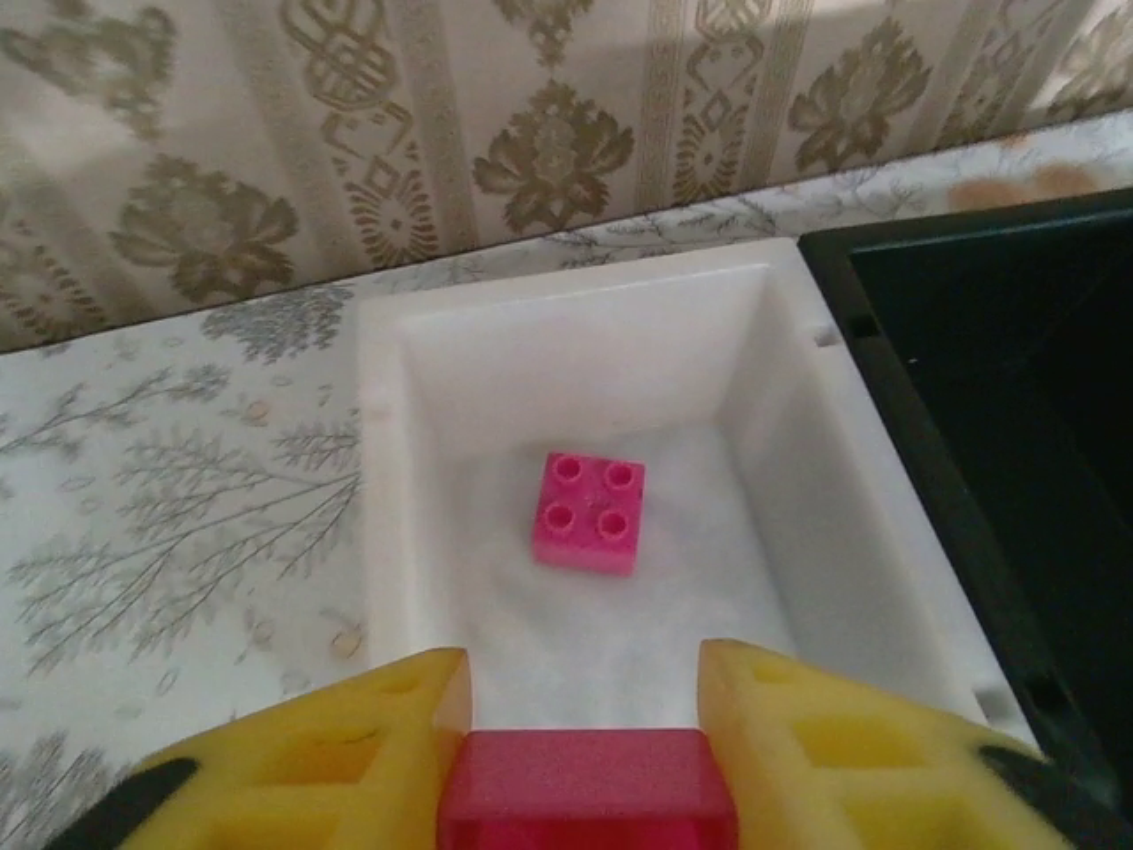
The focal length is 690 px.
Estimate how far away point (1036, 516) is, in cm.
22.9
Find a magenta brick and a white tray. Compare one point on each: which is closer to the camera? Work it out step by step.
Magenta brick: pixel (588, 790), depth ≈ 7.4 cm
White tray: pixel (400, 464), depth ≈ 15.9 cm
Compare the depths: 7.4 < 15.9
Answer: magenta brick
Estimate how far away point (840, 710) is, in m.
0.071
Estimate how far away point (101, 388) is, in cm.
26.1
